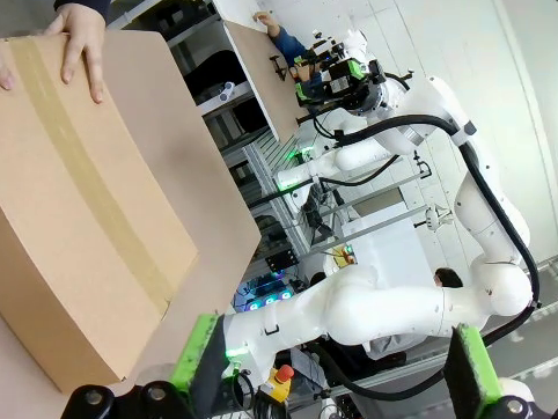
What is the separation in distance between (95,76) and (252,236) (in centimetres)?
64.1

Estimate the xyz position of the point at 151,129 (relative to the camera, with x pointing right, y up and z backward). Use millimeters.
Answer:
(-250, 156, -784)

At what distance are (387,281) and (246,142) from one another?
93.2cm

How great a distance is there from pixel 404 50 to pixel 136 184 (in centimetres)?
285.1

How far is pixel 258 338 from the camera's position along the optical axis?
87.9 centimetres

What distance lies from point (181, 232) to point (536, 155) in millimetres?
3195

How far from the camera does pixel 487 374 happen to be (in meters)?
0.100

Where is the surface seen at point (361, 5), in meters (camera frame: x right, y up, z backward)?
(0.587, 1.522, -2.825)

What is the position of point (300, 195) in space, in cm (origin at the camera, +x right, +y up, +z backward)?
(9.5, 6.5, -188.5)

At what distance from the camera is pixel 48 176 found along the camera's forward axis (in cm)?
36.6

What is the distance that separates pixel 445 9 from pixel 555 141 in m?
1.261

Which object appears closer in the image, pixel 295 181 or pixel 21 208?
pixel 21 208

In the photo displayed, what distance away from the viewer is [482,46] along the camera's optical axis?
8.893ft

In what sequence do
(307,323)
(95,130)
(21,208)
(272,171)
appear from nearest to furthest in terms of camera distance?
(21,208)
(95,130)
(307,323)
(272,171)

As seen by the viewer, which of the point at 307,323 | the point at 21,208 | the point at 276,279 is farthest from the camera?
the point at 276,279

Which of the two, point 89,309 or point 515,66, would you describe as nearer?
point 89,309

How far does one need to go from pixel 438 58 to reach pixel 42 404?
3.143m

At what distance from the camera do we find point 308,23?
2.958m

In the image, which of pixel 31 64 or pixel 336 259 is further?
pixel 336 259

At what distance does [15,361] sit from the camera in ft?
1.152

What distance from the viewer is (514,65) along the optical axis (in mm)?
2686

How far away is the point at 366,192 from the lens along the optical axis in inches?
103.33

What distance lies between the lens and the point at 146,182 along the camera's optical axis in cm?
52.5
